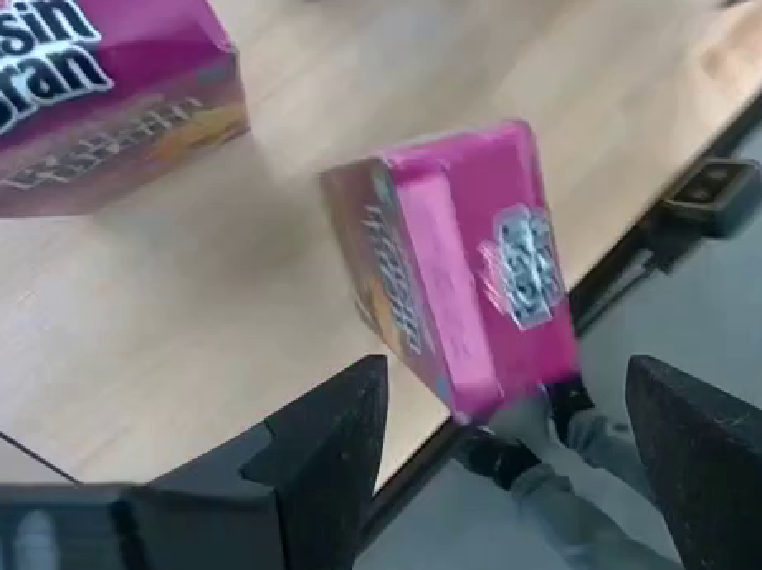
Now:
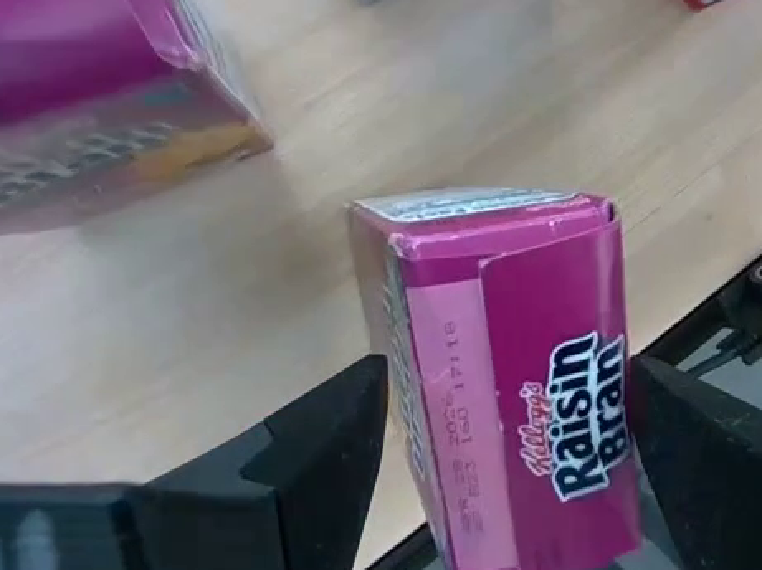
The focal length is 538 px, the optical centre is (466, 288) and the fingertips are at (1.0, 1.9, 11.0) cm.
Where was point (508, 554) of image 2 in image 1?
[487, 370]
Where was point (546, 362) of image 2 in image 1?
[496, 230]
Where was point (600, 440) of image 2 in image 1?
[541, 285]
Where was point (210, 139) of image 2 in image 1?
[214, 119]
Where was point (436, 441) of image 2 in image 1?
[426, 299]
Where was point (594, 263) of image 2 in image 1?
[519, 159]
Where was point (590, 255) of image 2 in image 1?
[517, 155]
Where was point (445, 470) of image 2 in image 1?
[438, 317]
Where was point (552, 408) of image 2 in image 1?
[505, 262]
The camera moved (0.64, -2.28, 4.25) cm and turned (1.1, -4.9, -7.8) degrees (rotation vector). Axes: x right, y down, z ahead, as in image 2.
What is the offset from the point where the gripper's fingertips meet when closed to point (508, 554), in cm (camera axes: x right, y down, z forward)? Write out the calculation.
Match in image 1: (487, 370)
Lens distortion: small
Without the rotation = (487, 370) rotated by (-1.1, 4.9, 7.8) degrees = (521, 386)
Shift in y = 386 - 554 = -168 px
Pixels from centre = 386 - 288 = 98 px
Depth = (focal length * move down - pixels from centre * move ahead) / shift = (538 * (-2.28) - 98 * 4.25) / (-168) = (-1226.64 - 416.5) / (-168) = -1643.14 / (-168) = 9.8 cm
Right of the camera = (x - centre x) * depth / focal length = (508 - 466) * 9.8 / 538 = 0.8 cm
Down from the camera = (y - centre y) * depth / focal length = (554 - 288) * 9.8 / 538 = 4.8 cm
From the fingertips = (right, down, depth) - fingertips = (0.8, 4.8, 9.8) - (1.0, 1.9, 11.0) = (-0.2, 2.9, -1.2) cm
Would the fingertips close on that exact spot? no
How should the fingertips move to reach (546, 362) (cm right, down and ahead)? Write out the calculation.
Match in image 1: (496, 230)
Lens distortion: small
Without the rotation = (496, 230) rotated by (-1.1, 4.9, 7.8) degrees = (549, 248)
Shift in y = 248 - 362 = -114 px
Pixels from centre = 248 - 288 = -40 px
Depth = (focal length * move down - pixels from centre * move ahead) / shift = (538 * (-2.28) - (-40) * 4.25) / (-114) = (-1226.64 - (-170)) / (-114) = -1056.64 / (-114) = 9.3 cm
Right of the camera = (x - centre x) * depth / focal length = (546 - 466) * 9.3 / 538 = 1.4 cm
Down from the camera = (y - centre y) * depth / focal length = (362 - 288) * 9.3 / 538 = 1.3 cm
From the fingertips = (right, down, depth) - fingertips = (1.4, 1.3, 9.3) - (1.0, 1.9, 11.0) = (0.4, -0.6, -1.7) cm
Would the fingertips close on that exact spot? maybe
